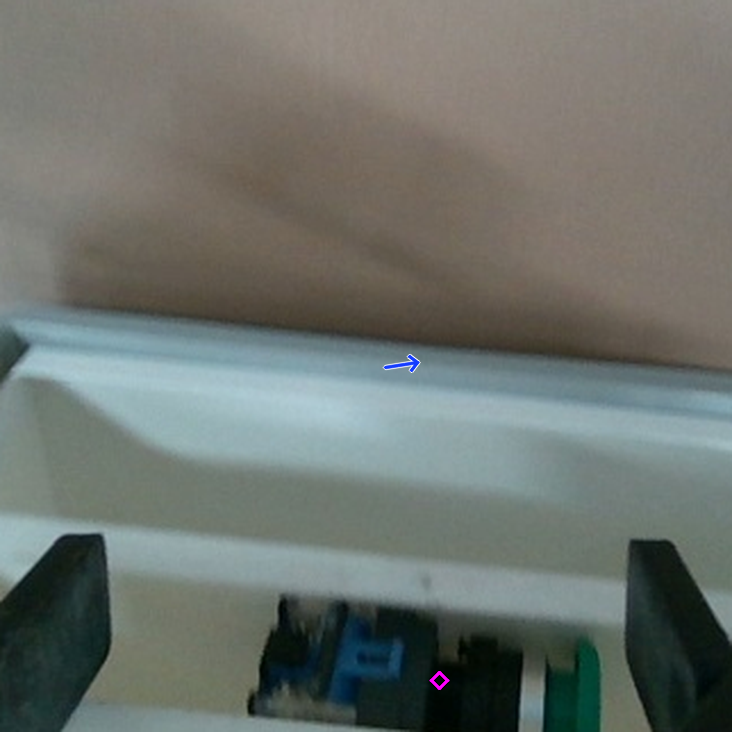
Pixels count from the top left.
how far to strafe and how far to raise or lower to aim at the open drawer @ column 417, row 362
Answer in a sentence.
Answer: The planar move that aligns the end effector with the open drawer @ column 417, row 362 is 8 millimetres right and 20 millimetres up.
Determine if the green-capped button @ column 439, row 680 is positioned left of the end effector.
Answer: nope
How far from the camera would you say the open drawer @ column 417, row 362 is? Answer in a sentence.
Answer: Along the camera's viewing axis, the open drawer @ column 417, row 362 is 268 millimetres out.
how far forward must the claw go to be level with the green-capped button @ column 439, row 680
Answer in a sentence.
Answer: Along the gripper's pointing direction, the green-capped button @ column 439, row 680 lies ahead of the fingertips by 30 millimetres.
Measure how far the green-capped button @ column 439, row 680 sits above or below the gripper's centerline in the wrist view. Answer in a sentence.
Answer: According to the wrist camera, the green-capped button @ column 439, row 680 sits relative to the claw's center line at 36 millimetres down.
